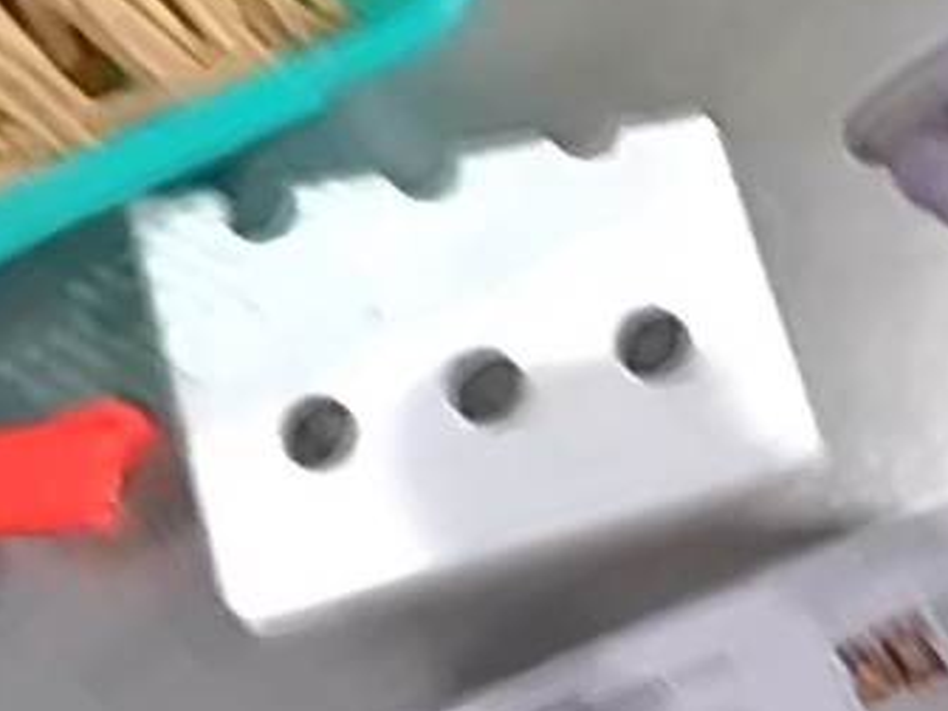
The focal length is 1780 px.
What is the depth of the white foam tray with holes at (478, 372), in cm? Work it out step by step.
Opposite edges: (178, 424), (769, 278)
Real size ≈ 20.2 cm
Size in the image = √((769 - 178)² + (424 - 278)²) = 609 px
Distance from the camera = focal length · real size / size in the image = 1780 · 20.2 / 609 = 59.0 cm
